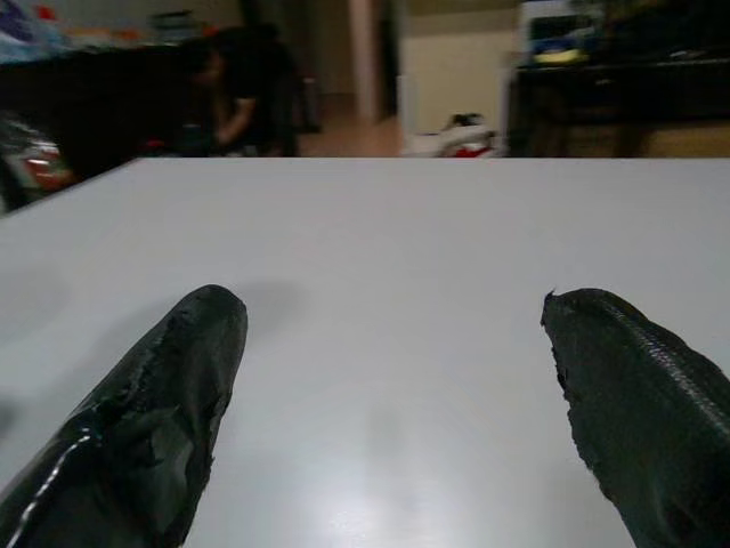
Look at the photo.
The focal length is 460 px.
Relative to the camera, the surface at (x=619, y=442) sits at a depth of 3.0 in.
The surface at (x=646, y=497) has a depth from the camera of 2.8 in.
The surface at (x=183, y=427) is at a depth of 2.7 in.
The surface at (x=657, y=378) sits 2.7 in from the camera.
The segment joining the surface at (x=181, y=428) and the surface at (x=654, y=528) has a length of 2.8 in.
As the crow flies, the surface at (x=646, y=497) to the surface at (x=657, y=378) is 0.7 in.
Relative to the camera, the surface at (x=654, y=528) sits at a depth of 2.7 in.
